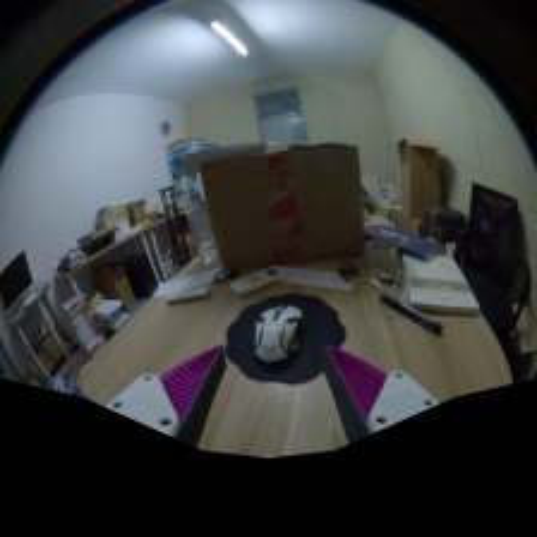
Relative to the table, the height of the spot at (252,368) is 0.0cm.
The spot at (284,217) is 13.5cm above the table.
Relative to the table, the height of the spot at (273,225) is 11.6cm.
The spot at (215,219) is 15.8cm above the table.
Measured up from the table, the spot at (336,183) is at 20.8cm.
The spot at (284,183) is 22.1cm above the table.
